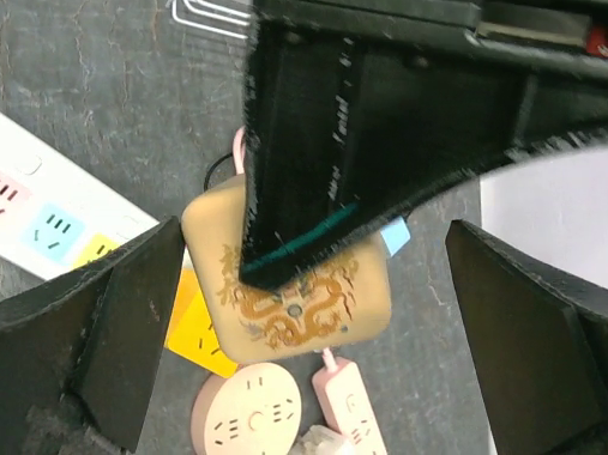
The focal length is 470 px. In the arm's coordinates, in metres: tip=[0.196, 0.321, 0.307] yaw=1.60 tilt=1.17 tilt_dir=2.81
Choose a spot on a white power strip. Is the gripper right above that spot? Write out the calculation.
White power strip: at (14, 196)
Where the gripper would land: (314, 234)
Error right in the image ≈ -0.052 m
Error up in the image ≈ 0.035 m
Image right, in the arm's axes = (cos(yaw), sin(yaw)) = (cos(1.60), sin(1.60)) = (-0.029, 1.000)
Image up, in the arm's axes = (-sin(yaw), cos(yaw)) = (-1.000, -0.029)
Move = error right · image right + error up · image up = -0.052 · (-0.029, 1.000) + 0.035 · (-1.000, -0.029) = (-0.033, -0.053) m
Target = tip + move = (0.196, 0.321) + (-0.033, -0.053) = (0.163, 0.268) m
Length of the move = √((-0.033)² + (-0.053)²) = 0.062 m
Lined up (within 0.02 m)? 0.062 ≥ 0.02, so no
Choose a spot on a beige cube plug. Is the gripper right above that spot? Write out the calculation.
Beige cube plug: at (337, 304)
Where the gripper would land: (314, 234)
Error right in the image ≈ 0.003 m
Error up in the image ≈ -0.021 m
Image right, in the arm's axes = (cos(yaw), sin(yaw)) = (cos(1.60), sin(1.60)) = (-0.029, 1.000)
Image up, in the arm's axes = (-sin(yaw), cos(yaw)) = (-1.000, -0.029)
Move = error right · image right + error up · image up = 0.003 · (-0.029, 1.000) + (-0.021) · (-1.000, -0.029) = (0.021, 0.004) m
Target = tip + move = (0.196, 0.321) + (0.021, 0.004) = (0.217, 0.325) m
Length of the move = √(0.021² + 0.004²) = 0.021 m
Lined up (within 0.02 m)? 0.021 ≥ 0.02, so no
